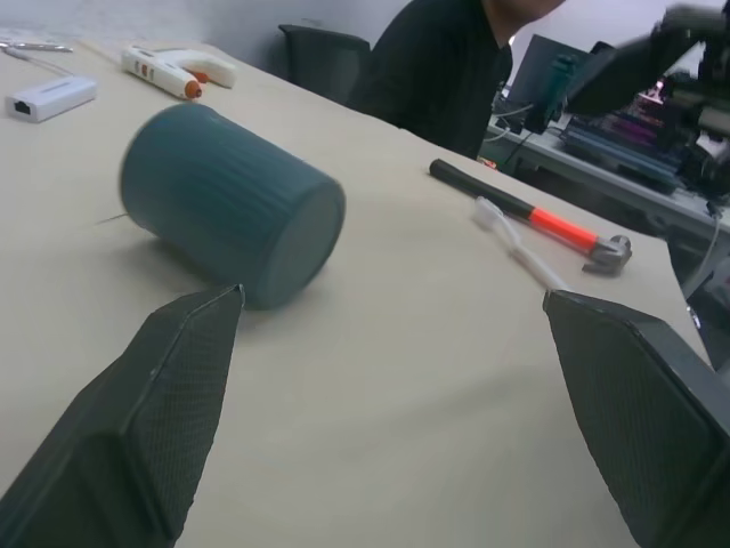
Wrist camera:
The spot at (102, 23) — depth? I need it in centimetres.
Around 66.4 cm.
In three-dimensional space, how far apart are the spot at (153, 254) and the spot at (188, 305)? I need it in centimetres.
Around 21.2 cm.
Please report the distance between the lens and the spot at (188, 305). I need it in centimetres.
Around 7.8 cm.
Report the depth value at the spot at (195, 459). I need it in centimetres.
Around 7.3 cm.
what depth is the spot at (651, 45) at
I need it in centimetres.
Around 22.7 cm.
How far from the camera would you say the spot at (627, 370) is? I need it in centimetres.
Around 7.1 cm.
